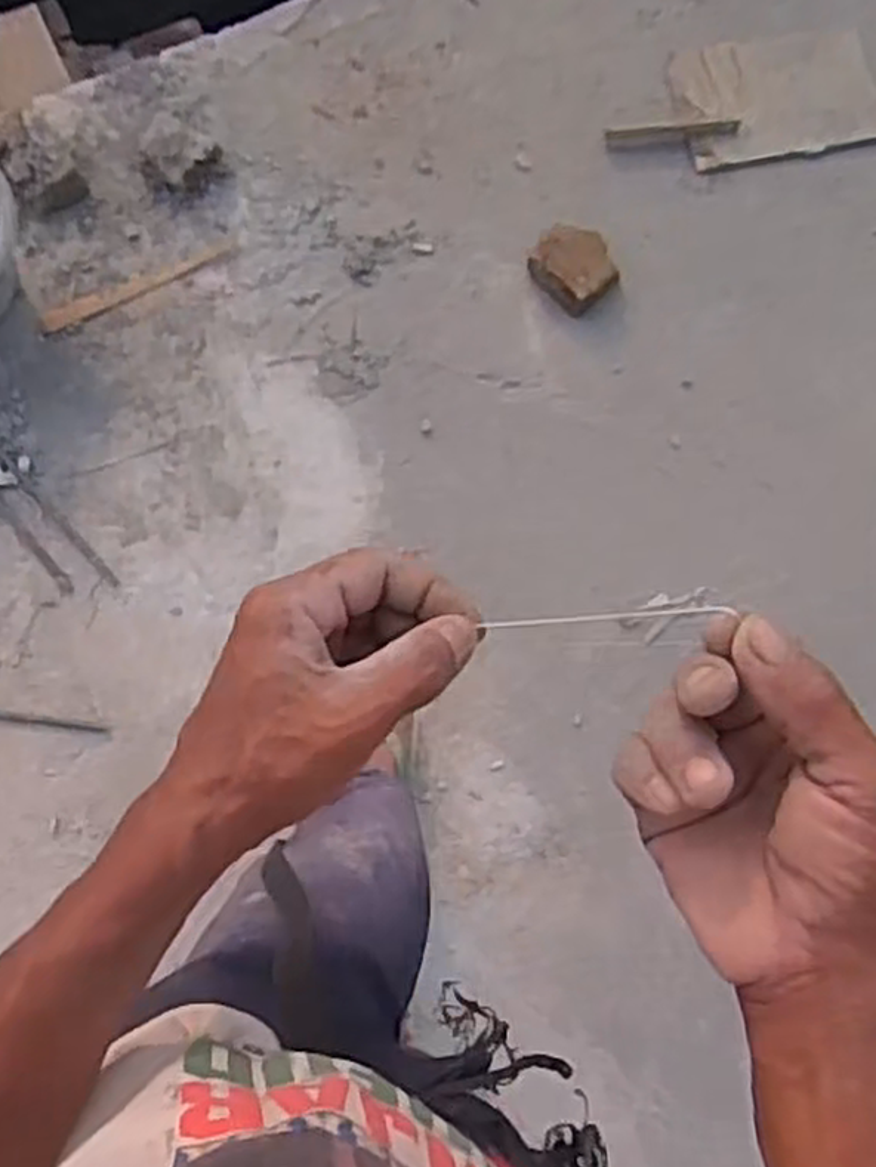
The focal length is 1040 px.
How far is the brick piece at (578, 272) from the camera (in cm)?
148.9
